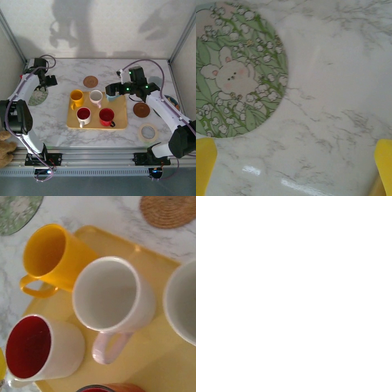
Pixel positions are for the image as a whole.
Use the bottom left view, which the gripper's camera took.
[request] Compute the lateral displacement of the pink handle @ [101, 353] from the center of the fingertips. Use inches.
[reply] Left by 0.5 in
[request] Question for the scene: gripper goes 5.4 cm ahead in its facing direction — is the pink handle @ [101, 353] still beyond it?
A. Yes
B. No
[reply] A
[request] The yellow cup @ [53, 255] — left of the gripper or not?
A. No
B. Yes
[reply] B
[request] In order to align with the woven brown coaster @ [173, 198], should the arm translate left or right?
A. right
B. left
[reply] A
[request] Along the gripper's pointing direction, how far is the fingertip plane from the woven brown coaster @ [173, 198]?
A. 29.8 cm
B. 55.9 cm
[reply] A
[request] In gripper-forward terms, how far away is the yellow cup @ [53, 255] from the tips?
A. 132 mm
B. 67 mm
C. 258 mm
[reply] C
